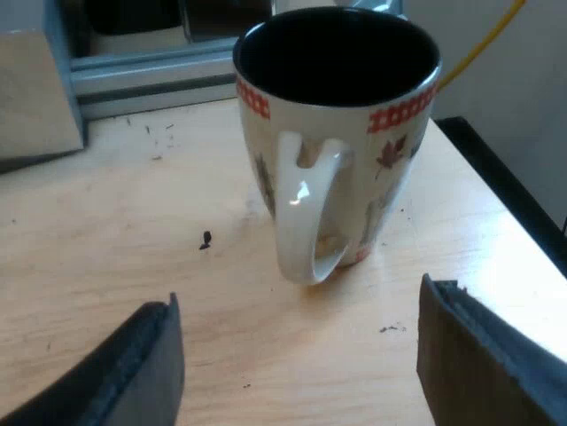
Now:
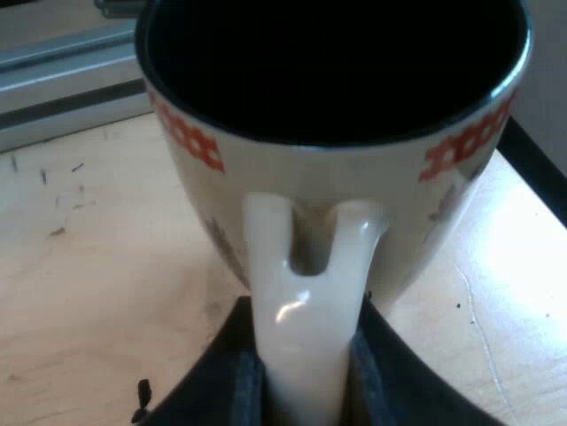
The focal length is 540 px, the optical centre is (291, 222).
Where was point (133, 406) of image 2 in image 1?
[200, 242]
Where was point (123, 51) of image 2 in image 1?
[206, 57]
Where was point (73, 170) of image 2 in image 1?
[166, 128]
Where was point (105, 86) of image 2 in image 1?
[192, 78]
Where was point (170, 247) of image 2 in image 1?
[225, 171]
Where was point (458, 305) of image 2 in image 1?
[402, 210]
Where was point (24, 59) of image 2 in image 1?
[143, 57]
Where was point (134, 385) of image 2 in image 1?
[201, 233]
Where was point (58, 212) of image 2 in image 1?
[156, 149]
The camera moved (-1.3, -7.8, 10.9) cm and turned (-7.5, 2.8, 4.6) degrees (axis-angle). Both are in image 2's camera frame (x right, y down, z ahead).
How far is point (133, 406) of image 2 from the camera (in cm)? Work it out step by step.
Match in image 1: (200, 242)
Lens distortion: small
Corrected for the turn = (200, 242) rotated by (7.5, -2.8, -4.6) degrees = (171, 179)
Disparity in y = 179 − 406 = -227 px
Pixels from centre = 179 − 222 = -43 px
Depth = (focal length × move down − pixels from centre × move ahead) / disparity = (540 × (-7.8) − (-43) × 10.9) / (-227) = (-4212 − (-468.7)) / (-227) = -3743.3 / (-227) = 16.5 cm
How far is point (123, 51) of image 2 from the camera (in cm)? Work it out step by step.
Match in image 1: (206, 57)
Lens distortion: small
Corrected for the turn = (206, 57) rotated by (7.5, -2.8, -4.6) degrees = (157, -17)
Disparity in y = -17 − 51 = -68 px
Pixels from centre = -17 − 222 = -239 px
Depth = (focal length × move down − pixels from centre × move ahead) / disparity = (540 × (-7.8) − (-239) × 10.9) / (-68) = (-4212 − (-2605.1)) / (-68) = -1606.9 / (-68) = 23.6 cm
